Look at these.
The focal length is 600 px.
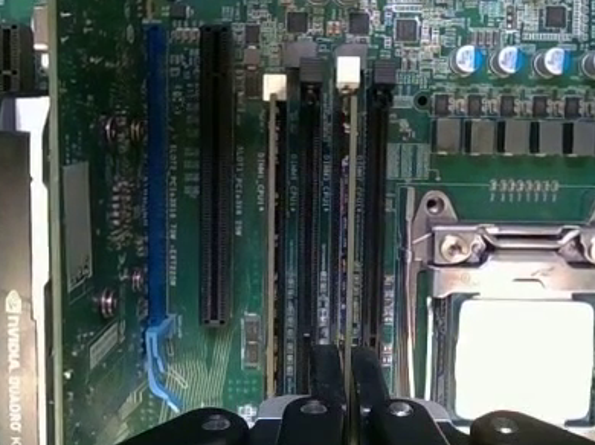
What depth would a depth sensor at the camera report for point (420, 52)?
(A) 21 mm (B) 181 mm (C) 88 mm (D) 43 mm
(B)
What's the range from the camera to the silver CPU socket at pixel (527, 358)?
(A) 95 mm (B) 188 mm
(B)
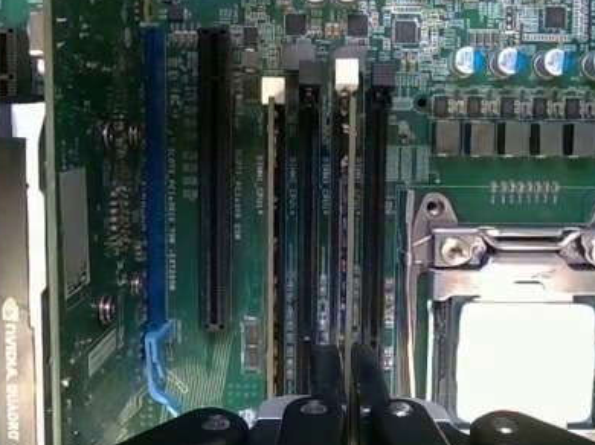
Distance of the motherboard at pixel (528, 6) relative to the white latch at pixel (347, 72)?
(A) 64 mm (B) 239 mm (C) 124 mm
(A)
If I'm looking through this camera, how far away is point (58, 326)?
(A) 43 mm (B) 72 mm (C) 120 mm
(C)
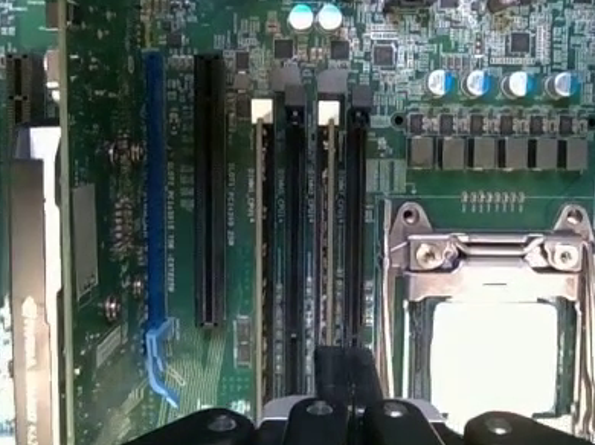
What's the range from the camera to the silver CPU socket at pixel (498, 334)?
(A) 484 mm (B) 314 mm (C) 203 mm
(C)
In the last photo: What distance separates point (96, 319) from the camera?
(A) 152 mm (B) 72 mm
(A)
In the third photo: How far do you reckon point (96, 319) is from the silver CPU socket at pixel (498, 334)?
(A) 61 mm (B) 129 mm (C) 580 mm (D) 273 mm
(B)
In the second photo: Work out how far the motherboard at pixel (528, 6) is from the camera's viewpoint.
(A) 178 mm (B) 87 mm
(A)
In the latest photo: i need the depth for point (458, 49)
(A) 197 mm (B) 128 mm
(A)
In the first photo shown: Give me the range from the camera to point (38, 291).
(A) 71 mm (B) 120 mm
(B)
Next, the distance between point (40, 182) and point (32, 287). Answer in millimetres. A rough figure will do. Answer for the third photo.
24 mm
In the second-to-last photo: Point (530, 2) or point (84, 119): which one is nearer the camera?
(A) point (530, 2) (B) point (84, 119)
(B)
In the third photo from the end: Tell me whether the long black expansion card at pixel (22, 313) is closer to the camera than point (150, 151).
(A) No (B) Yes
(B)
